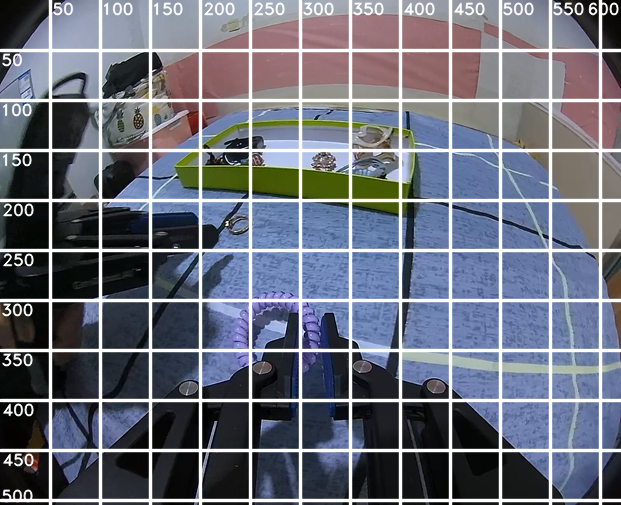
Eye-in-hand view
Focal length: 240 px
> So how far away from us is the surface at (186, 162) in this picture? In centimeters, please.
27.2
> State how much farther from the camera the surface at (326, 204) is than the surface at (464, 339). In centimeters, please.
9.6
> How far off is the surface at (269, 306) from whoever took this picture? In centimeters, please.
13.9
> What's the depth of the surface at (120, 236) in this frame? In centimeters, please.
10.4
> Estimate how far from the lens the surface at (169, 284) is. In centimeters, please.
17.1
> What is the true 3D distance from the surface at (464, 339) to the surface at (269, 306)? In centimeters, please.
12.4
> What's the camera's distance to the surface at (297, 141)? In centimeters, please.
32.4
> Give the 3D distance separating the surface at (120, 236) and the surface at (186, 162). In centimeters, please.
21.4
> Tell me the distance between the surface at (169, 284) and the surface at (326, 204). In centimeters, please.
15.5
